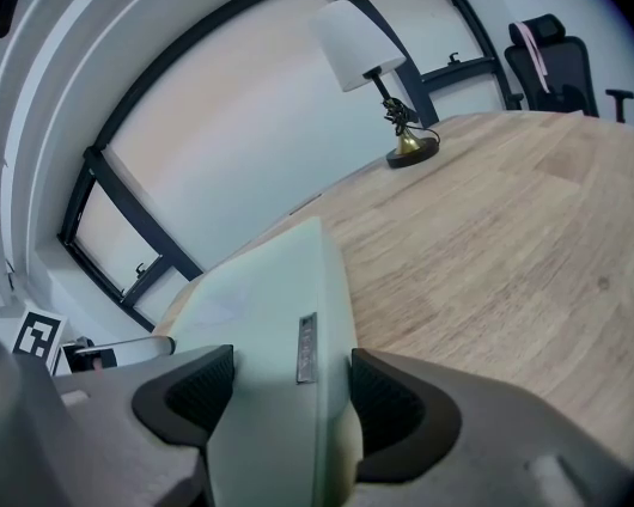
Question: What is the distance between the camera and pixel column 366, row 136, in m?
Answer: 0.838 m, roughly.

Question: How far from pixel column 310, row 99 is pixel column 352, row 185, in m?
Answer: About 0.623 m apart.

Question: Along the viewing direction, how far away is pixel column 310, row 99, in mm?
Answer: I'd estimate 721 mm.

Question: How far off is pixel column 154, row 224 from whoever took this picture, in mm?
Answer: I'd say 831 mm.

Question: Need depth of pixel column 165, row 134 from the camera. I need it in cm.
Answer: It's about 65.5 cm away.

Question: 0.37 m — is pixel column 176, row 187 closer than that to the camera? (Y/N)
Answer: N

